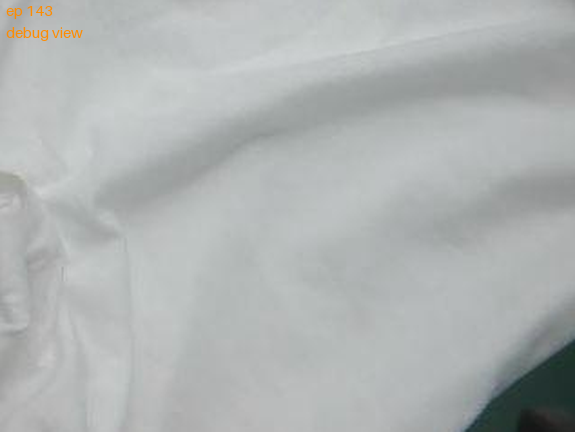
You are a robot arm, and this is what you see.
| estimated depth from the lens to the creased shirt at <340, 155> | 0.378 m |
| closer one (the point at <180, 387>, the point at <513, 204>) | the point at <180, 387> |
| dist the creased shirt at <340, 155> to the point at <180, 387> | 0.117 m |
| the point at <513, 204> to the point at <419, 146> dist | 0.048 m |
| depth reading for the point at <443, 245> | 0.383 m |
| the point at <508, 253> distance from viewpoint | 0.389 m |
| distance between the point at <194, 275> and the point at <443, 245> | 0.107 m |
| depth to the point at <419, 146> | 0.389 m |
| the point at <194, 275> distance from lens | 0.351 m |
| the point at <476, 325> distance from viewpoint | 0.375 m |
